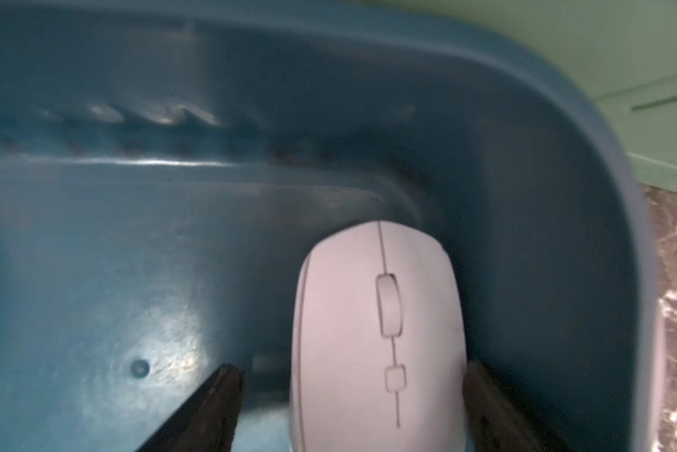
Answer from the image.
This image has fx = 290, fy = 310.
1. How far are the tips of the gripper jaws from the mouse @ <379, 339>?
around 1.9 centimeters
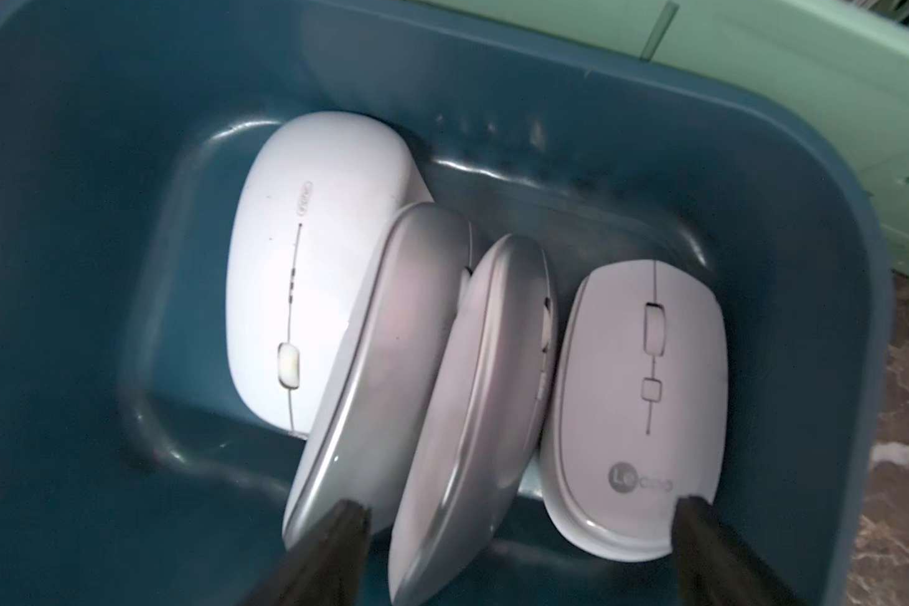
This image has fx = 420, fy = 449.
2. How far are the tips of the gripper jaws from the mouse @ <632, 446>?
around 5.3 centimeters
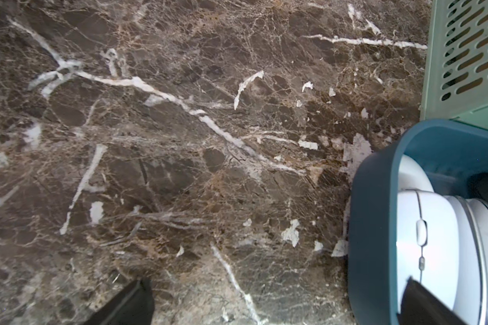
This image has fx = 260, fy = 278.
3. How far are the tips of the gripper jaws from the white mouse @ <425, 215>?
around 12.7 centimeters
